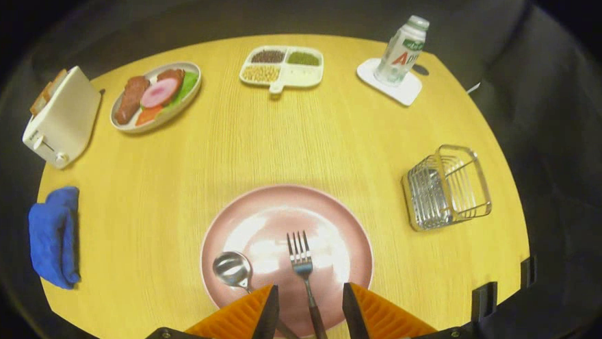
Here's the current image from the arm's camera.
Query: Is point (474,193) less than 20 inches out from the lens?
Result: yes
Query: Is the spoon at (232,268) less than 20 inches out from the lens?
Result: yes
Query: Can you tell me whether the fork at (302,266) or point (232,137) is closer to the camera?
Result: the fork at (302,266)
